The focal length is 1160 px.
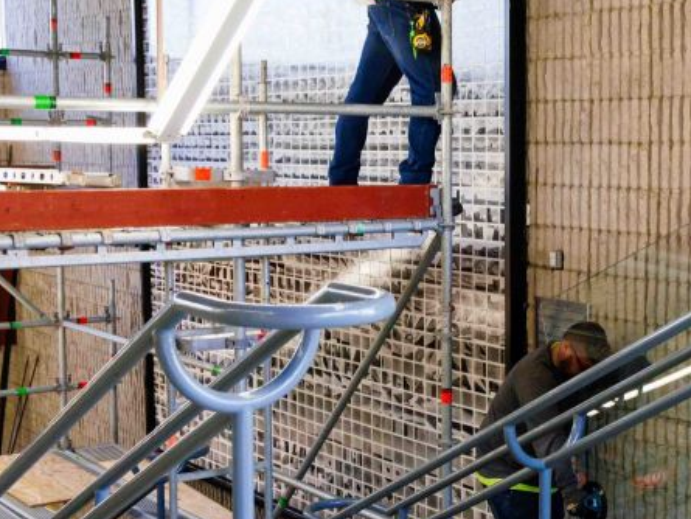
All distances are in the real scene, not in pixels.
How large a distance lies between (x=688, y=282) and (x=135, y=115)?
216 inches

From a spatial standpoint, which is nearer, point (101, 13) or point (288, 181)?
point (288, 181)

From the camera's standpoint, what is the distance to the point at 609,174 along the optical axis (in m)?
4.60

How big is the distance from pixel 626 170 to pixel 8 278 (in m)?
6.71

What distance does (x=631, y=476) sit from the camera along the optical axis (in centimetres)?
401

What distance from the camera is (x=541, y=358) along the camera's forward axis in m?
4.43

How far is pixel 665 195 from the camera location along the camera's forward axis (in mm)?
4349

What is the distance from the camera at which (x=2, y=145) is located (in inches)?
407

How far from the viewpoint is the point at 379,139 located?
5989 millimetres

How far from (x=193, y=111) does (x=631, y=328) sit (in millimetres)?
1682

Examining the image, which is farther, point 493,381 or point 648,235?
point 493,381

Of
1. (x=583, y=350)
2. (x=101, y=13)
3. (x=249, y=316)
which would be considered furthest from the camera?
(x=101, y=13)

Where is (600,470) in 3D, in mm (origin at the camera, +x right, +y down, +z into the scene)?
(896, 743, 4030)

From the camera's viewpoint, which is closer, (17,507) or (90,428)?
(17,507)

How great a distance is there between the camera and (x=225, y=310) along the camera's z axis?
1.91m

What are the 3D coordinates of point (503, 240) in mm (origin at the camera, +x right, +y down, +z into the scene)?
(706, -86, 5123)

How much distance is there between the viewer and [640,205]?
4.46m

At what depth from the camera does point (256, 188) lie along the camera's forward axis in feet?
14.0

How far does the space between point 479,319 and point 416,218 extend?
2.40 feet

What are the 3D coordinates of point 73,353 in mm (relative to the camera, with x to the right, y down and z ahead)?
(-1981, 690, 9312)

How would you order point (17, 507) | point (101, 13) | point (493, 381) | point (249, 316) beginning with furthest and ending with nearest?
point (101, 13) > point (17, 507) > point (493, 381) > point (249, 316)

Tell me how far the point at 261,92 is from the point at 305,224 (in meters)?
2.26

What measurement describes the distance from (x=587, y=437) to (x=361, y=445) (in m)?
2.76
